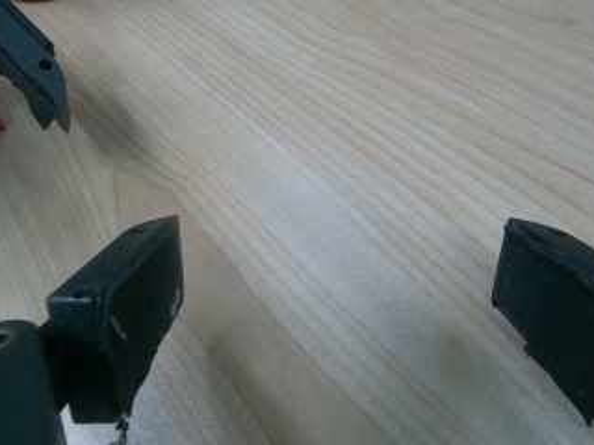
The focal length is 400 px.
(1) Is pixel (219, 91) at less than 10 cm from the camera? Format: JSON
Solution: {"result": false}
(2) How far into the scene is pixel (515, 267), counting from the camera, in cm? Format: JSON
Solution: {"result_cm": 8.5}
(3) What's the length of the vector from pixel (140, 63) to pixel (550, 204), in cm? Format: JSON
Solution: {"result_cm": 18.1}
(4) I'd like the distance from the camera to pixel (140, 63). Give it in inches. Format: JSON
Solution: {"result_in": 7.4}
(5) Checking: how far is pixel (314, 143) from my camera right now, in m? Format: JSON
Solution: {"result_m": 0.156}
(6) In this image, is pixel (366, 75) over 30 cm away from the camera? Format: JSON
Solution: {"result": false}
